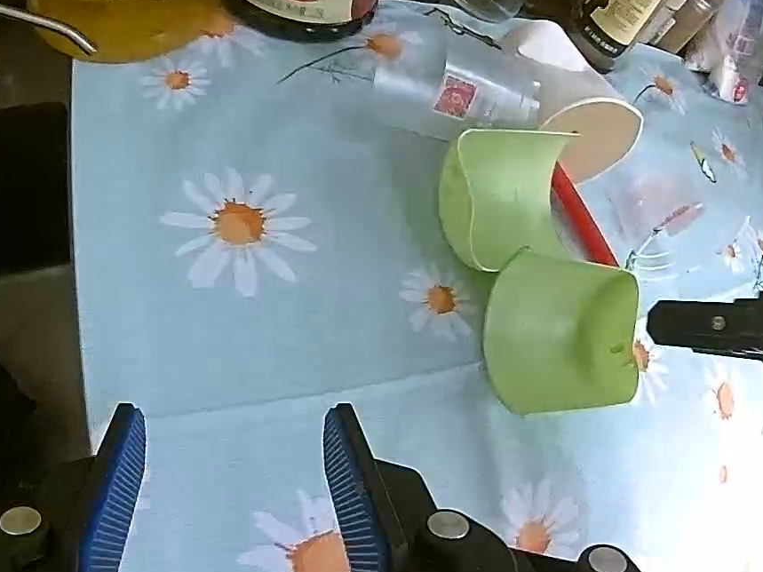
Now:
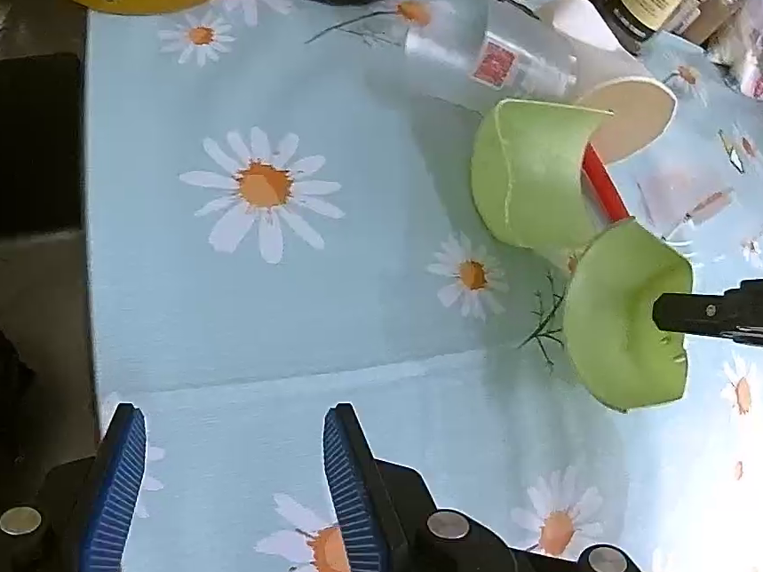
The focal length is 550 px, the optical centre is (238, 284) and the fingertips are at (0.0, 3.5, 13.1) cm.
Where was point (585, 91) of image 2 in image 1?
[550, 114]
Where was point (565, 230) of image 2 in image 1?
[533, 250]
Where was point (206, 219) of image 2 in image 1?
[185, 258]
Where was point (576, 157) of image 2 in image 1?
[543, 179]
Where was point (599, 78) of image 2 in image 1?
[563, 101]
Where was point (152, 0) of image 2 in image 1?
[131, 47]
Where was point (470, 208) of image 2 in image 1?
[438, 235]
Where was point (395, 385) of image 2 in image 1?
[369, 405]
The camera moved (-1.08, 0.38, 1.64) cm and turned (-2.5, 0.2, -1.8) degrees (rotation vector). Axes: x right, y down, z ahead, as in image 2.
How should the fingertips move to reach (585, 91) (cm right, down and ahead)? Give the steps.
Match in image 1: (550, 114)
Lens distortion: too large to triangulate
Depth: about 22.0 cm
Right of the camera: about 17.2 cm
Down from the camera: about -9.6 cm
Offset = (right, down, depth) - fingertips = (17.2, -9.6, 22.0) - (0.0, 3.5, 13.1) = (17.2, -13.1, 8.9) cm
Would the fingertips close on that exact spot? no
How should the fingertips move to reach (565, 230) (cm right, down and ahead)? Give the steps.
Match in image 1: (533, 250)
Lens distortion: too large to triangulate
Depth: about 23.6 cm
Right of the camera: about 16.2 cm
Down from the camera: about -2.7 cm
Offset = (right, down, depth) - fingertips = (16.2, -2.7, 23.6) - (0.0, 3.5, 13.1) = (16.2, -6.2, 10.5) cm
Would the fingertips close on that exact spot? no
